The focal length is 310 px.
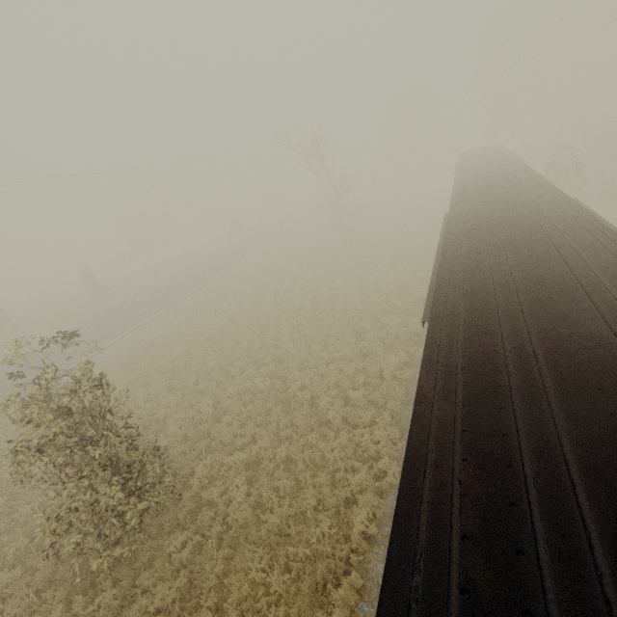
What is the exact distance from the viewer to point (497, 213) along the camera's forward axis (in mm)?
8930

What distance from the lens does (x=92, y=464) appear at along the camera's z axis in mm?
6027

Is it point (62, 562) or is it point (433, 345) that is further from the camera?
point (62, 562)

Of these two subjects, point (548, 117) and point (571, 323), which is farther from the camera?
point (548, 117)

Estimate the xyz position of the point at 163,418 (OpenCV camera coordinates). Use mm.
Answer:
(-5916, 4501, 12578)

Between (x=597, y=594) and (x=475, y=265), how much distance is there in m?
5.50

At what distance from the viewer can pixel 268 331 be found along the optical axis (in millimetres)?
17188

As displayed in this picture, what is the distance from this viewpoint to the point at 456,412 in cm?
331

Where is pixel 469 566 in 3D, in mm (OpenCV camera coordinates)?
(1130, 1804, 2158)

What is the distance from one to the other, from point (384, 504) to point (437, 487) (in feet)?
19.8

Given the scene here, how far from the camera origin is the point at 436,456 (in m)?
2.98

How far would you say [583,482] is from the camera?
2.37 m

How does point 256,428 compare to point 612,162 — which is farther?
point 612,162

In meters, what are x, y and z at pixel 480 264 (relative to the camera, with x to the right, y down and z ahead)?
(3.53, -0.90, 6.33)

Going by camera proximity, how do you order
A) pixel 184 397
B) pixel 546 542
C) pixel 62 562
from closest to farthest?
pixel 546 542, pixel 62 562, pixel 184 397

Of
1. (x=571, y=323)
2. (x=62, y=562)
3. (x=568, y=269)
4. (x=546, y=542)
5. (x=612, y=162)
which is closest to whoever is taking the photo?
(x=546, y=542)

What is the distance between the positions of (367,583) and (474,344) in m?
5.74

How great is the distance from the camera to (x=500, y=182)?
1251 centimetres

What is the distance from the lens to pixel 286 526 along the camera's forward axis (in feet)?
26.2

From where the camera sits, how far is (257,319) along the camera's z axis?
59.4 ft
